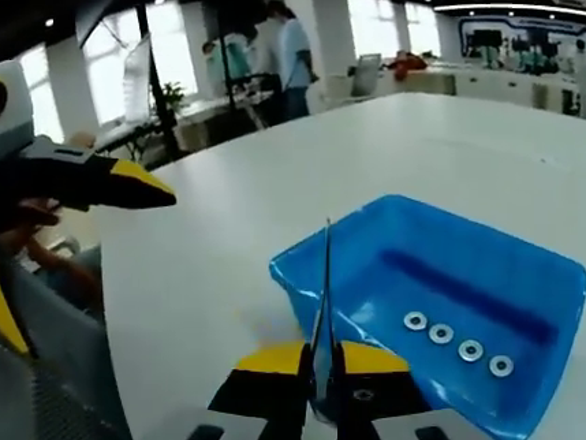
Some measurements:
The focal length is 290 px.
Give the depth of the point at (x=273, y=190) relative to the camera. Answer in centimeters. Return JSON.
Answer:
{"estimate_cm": 39.9}
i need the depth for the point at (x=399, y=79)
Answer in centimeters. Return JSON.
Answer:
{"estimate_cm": 253.5}
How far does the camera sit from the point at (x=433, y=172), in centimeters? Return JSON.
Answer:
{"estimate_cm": 36.0}
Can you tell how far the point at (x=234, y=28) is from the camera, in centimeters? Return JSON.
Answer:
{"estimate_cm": 147.3}
